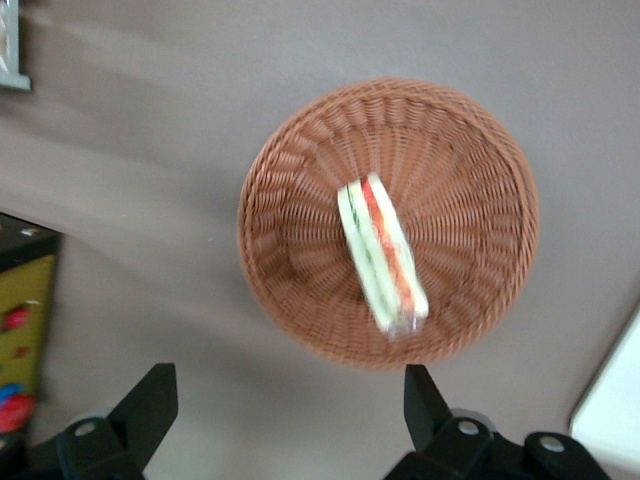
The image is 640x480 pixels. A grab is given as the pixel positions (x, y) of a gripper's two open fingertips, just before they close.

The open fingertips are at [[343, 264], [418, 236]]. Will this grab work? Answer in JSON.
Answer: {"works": true}

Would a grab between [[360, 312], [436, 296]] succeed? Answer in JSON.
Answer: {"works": true}

